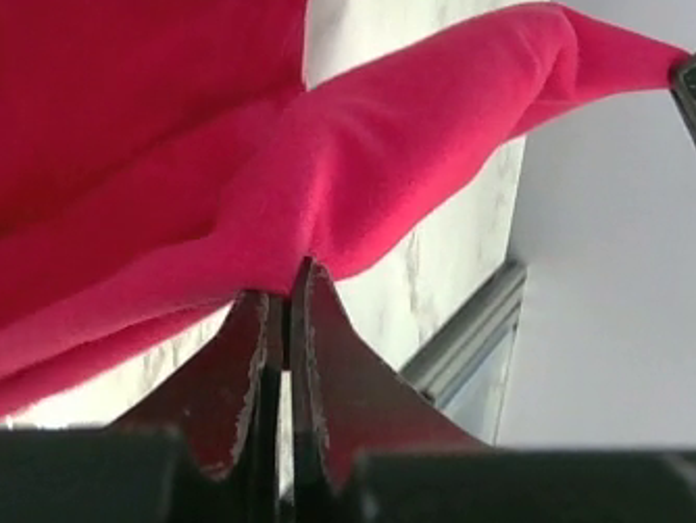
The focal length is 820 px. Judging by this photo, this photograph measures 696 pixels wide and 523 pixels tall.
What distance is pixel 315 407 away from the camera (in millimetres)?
85

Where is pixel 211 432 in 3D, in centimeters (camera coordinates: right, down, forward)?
(-1.3, 1.6, 7.6)

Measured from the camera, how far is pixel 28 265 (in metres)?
0.253

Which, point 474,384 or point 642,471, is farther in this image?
point 474,384

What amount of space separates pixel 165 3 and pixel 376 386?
0.737ft

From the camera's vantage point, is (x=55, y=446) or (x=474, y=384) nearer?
(x=55, y=446)

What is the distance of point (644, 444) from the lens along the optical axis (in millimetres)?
864

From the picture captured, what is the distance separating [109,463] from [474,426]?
0.864 metres

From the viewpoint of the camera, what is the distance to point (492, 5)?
0.547m

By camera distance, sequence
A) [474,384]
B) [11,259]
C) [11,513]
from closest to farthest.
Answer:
[11,513]
[11,259]
[474,384]

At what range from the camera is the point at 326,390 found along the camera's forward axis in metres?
0.089

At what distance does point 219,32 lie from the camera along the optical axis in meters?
0.309

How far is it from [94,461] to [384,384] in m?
0.061

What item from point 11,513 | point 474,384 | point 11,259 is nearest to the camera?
point 11,513

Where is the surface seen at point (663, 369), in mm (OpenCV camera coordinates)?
(303, 102, 818)

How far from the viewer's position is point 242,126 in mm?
326

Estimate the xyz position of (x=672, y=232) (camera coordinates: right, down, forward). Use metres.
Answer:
(0.287, -0.027, 0.744)

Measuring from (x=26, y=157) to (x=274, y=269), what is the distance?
14.6 centimetres

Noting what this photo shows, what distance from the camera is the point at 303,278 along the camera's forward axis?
13.4 cm

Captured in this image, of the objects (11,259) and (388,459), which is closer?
(388,459)

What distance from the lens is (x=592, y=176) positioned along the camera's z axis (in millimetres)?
757

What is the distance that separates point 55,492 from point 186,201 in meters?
0.270

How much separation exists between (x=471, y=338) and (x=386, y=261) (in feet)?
0.826
